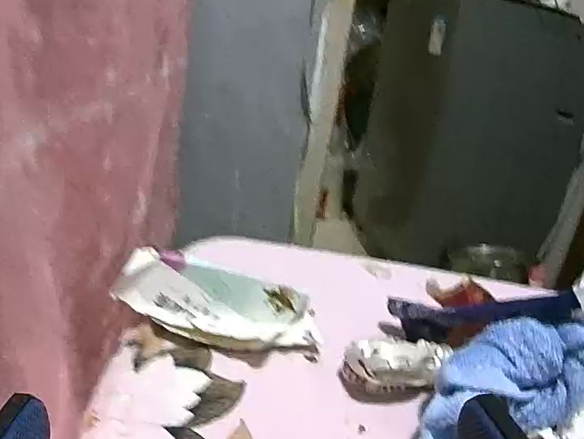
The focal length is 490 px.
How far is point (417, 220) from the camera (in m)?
1.232
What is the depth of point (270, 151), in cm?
77.4
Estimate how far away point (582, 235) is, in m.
0.961
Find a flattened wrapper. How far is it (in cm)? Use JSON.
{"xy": [214, 299], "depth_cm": 27.7}
